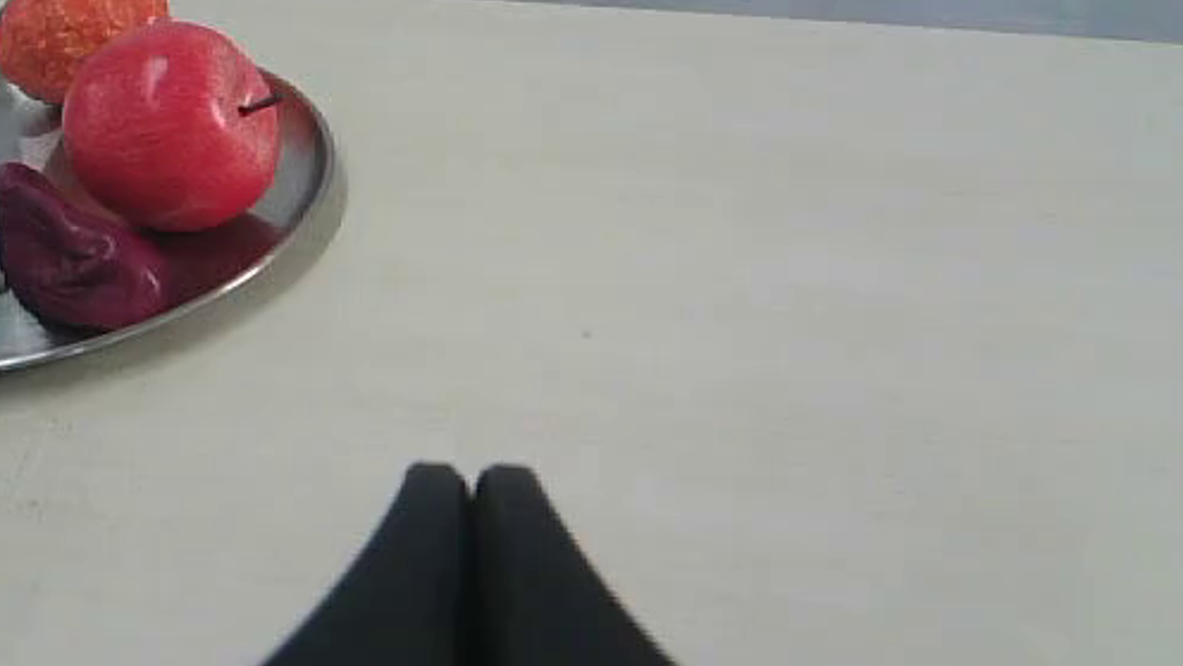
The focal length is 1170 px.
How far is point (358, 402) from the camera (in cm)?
39.6
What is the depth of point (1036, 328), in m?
0.430
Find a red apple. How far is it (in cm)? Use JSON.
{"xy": [172, 146], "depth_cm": 43.3}
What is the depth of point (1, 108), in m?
0.567
